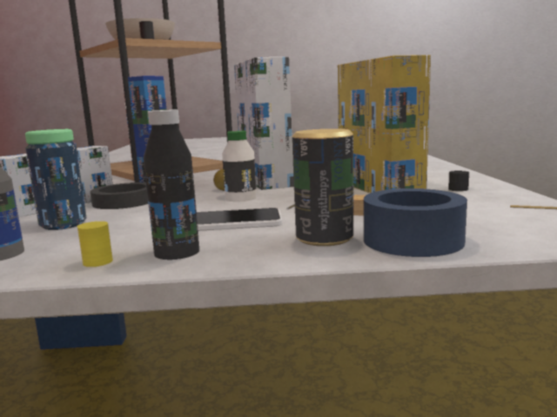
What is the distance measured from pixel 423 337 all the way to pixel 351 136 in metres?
1.666

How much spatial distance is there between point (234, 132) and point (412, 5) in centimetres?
229.7

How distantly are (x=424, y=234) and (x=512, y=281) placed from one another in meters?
0.091

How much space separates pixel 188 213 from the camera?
0.488 metres

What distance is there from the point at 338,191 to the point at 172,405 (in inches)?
53.52

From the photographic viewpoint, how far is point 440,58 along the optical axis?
2.675 m

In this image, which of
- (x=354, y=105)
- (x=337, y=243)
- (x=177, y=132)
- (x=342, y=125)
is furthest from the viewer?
(x=342, y=125)

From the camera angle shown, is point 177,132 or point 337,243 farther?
point 337,243

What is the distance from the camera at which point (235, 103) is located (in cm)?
287.3

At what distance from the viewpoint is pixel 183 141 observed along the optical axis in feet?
1.581

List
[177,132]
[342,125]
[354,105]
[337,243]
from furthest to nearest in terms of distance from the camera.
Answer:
1. [342,125]
2. [354,105]
3. [337,243]
4. [177,132]

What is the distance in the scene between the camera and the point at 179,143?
47.6 cm

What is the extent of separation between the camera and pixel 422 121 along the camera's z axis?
69.5 centimetres

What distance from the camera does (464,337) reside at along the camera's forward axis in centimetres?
194.1

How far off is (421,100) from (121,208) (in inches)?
19.01

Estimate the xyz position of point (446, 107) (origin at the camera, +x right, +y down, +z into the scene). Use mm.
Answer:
(972, -588, 2733)

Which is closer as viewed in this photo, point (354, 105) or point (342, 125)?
point (354, 105)

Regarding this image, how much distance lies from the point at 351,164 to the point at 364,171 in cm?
27.9

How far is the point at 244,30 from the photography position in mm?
2765

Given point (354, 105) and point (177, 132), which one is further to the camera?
point (354, 105)

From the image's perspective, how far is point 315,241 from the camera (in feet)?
1.669

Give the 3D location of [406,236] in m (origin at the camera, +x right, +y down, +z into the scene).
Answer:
(0.126, 0.028, 0.465)

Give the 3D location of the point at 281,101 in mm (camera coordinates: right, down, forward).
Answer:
(5, -184, 809)
